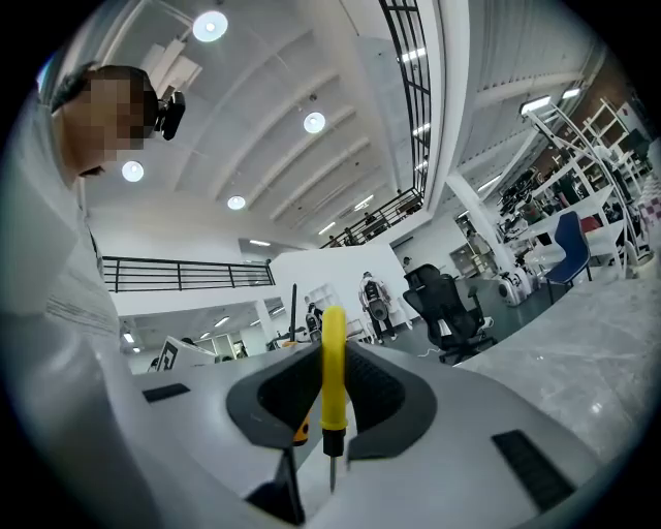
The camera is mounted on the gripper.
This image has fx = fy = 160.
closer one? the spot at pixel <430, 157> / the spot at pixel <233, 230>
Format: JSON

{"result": "spot at pixel <430, 157>"}

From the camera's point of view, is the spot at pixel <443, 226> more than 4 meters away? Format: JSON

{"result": true}

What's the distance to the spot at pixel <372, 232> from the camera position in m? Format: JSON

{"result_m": 5.71}

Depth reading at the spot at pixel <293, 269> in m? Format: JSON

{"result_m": 4.99}

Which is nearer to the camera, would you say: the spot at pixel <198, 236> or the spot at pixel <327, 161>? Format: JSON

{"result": "spot at pixel <198, 236>"}

